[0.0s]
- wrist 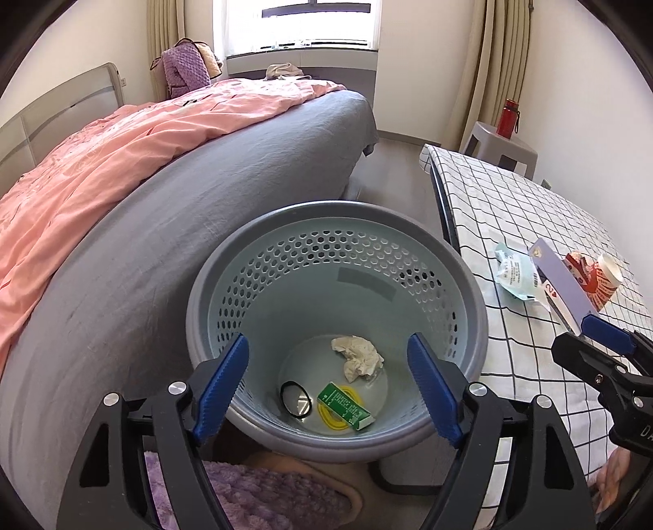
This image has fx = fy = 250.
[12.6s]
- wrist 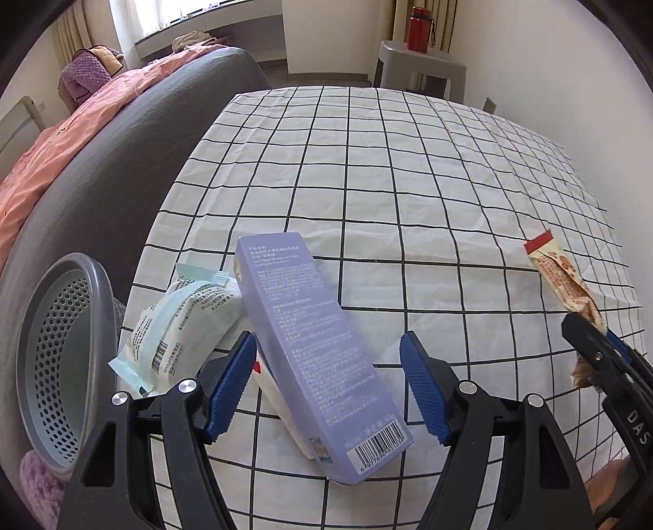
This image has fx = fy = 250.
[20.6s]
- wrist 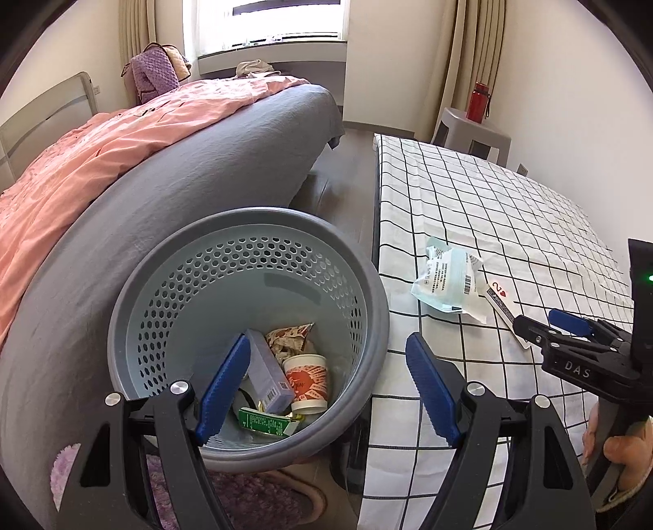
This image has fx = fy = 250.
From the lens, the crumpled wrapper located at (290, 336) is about 371 millimeters away.
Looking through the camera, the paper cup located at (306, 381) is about 338 millimeters away.
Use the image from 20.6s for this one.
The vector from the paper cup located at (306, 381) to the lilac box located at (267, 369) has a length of 59 millimeters.
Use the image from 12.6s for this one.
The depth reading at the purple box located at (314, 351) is 119 millimeters.
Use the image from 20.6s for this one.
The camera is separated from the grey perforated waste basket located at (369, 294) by 204 millimeters.
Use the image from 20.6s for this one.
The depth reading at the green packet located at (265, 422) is 303 millimeters.
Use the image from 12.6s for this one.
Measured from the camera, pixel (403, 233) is 198 millimeters away.
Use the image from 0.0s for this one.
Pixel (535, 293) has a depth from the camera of 193 millimeters.
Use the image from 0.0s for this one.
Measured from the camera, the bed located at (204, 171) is 315 millimeters away.
